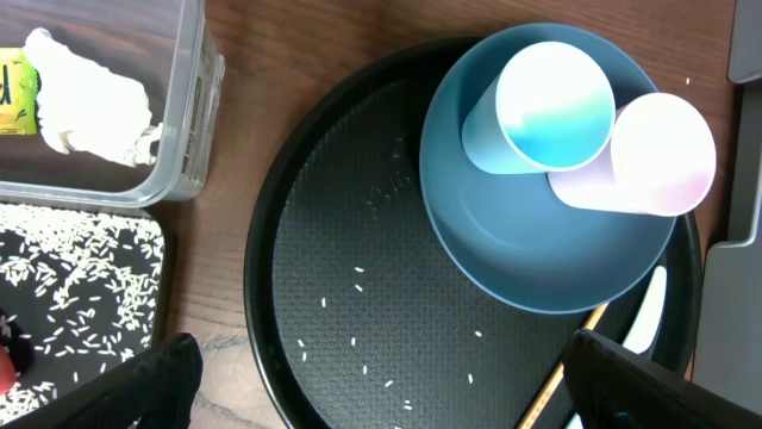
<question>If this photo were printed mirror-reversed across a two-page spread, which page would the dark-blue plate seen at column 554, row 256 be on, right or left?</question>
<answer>left</answer>
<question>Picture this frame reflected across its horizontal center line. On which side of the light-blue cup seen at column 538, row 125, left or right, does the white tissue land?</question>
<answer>left</answer>
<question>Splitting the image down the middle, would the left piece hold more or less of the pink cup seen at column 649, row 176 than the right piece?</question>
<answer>less</answer>
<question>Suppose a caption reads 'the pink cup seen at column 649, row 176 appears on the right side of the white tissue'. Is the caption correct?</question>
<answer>yes</answer>
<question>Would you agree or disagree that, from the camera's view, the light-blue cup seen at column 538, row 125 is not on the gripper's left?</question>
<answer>agree</answer>
